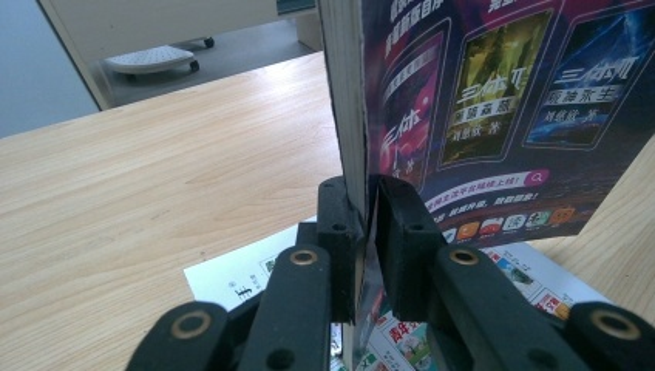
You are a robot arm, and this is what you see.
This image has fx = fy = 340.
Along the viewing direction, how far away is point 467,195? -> ~167 mm
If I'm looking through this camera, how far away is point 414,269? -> ~77 mm
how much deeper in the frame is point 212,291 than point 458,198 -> ~39 mm
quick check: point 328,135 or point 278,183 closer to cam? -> point 278,183
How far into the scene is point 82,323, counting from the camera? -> ~195 mm
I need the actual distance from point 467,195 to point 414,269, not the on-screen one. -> ~104 mm
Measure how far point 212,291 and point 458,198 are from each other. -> ~153 mm
